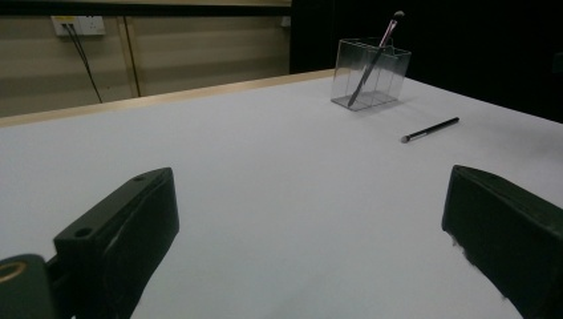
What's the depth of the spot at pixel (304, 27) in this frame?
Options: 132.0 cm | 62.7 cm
132.0 cm
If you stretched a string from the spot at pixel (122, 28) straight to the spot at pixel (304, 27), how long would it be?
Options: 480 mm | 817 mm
817 mm
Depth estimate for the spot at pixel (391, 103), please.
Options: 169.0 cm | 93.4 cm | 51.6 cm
51.6 cm
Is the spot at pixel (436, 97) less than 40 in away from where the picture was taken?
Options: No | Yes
Yes
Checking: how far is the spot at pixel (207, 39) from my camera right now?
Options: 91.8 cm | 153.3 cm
153.3 cm
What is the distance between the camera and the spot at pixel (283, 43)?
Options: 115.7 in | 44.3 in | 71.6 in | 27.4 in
71.6 in
